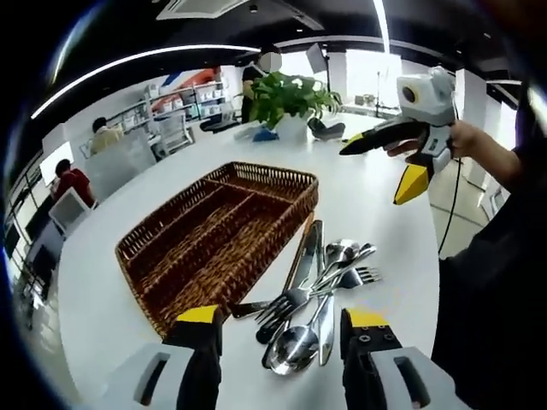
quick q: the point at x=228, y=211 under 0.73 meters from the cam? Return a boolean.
true
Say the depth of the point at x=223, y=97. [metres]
3.878
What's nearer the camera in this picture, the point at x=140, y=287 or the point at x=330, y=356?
point at x=330, y=356
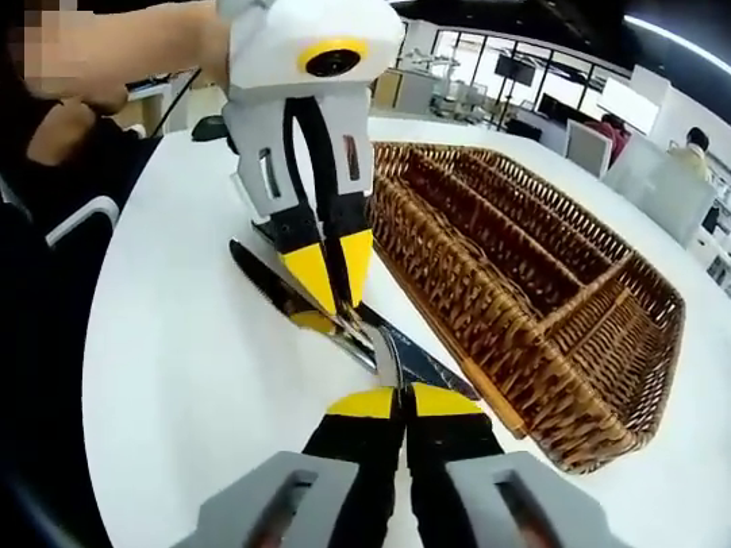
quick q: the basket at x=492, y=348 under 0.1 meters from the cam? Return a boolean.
false
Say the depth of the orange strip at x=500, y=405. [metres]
0.138
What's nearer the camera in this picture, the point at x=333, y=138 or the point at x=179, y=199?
point at x=333, y=138
